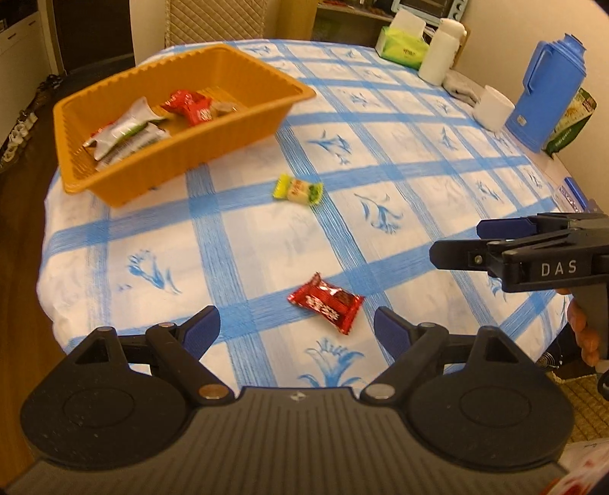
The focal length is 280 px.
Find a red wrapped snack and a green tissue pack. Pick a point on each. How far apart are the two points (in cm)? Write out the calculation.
Red wrapped snack: pixel (326, 303), depth ≈ 21.2 cm
Green tissue pack: pixel (405, 48), depth ≈ 57.0 cm
Gap in the image plane ≈ 60.2 cm
Depth gap = 57.0 - 21.2 = 35.8 cm
Straight-line distance = sqrt(gap in the image plane^2 + depth gap^2) = sqrt(60.2^2 + 35.8^2) = 70.0 cm
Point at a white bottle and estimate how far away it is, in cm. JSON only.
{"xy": [443, 51], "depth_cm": 49.7}
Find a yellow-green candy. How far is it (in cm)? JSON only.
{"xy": [297, 189], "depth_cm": 27.3}
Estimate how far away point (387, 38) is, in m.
0.563
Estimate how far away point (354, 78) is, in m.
0.485
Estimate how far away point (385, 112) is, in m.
0.421
